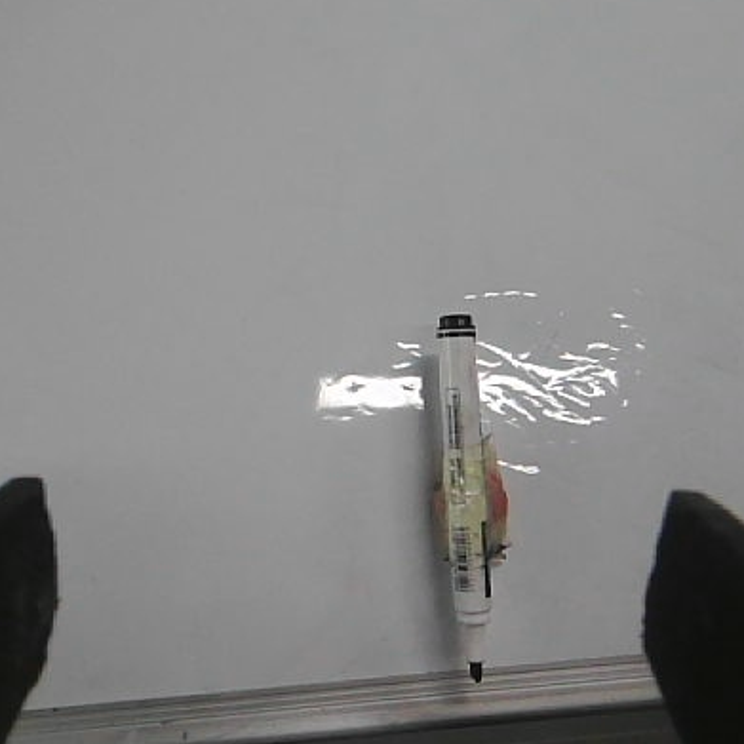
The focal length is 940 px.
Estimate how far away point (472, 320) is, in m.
0.371
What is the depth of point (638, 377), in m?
0.399
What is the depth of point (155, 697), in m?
0.357
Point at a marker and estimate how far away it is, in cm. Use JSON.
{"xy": [465, 493], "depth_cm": 35.7}
